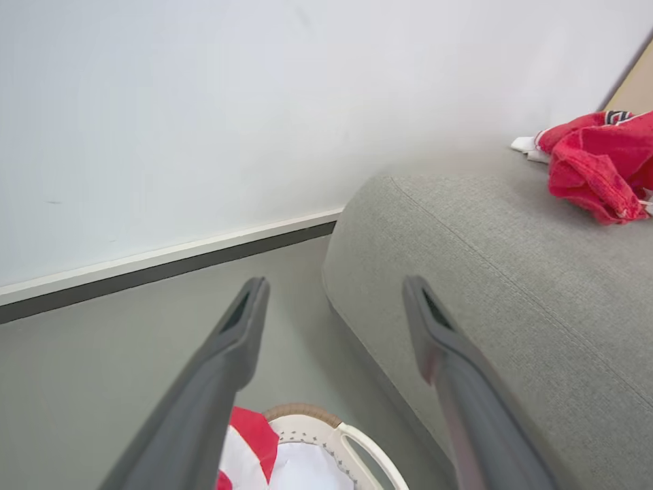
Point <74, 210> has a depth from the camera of 471 mm.
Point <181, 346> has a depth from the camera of 545 mm.
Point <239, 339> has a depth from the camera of 83 mm.
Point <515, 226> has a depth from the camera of 363 mm.
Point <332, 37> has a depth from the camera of 528 mm.
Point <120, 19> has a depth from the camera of 371 mm.
